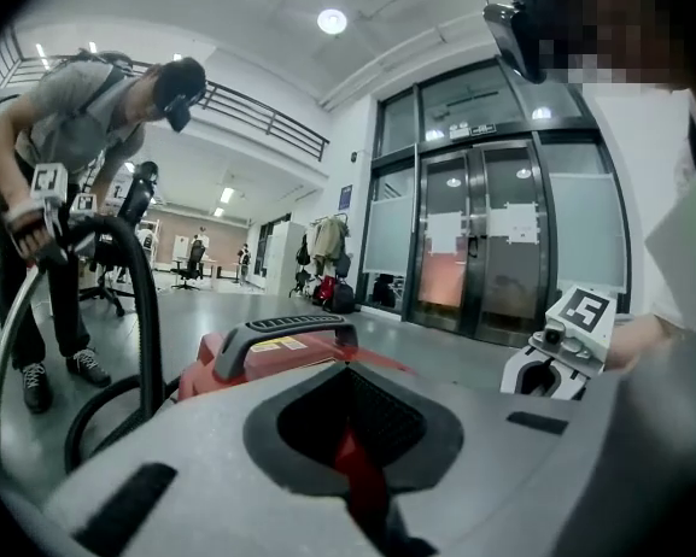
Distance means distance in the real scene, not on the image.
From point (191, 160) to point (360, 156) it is 345 cm.
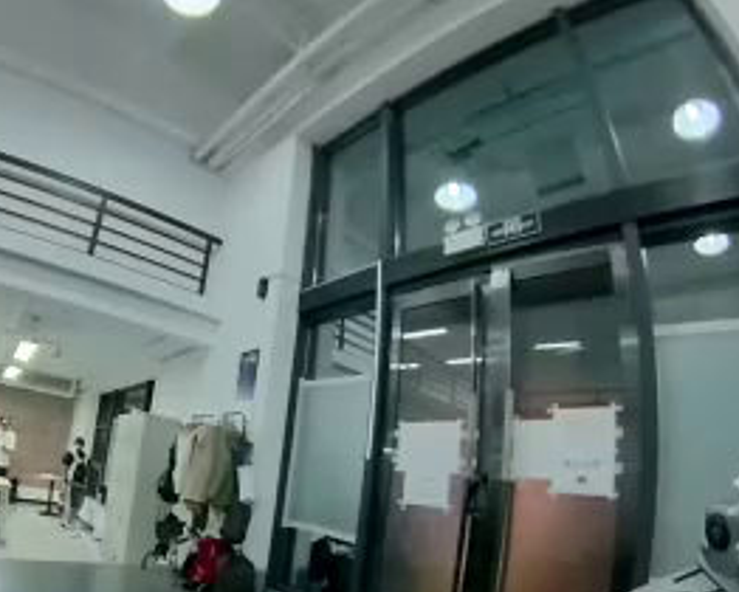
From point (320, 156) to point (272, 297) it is 179 cm.
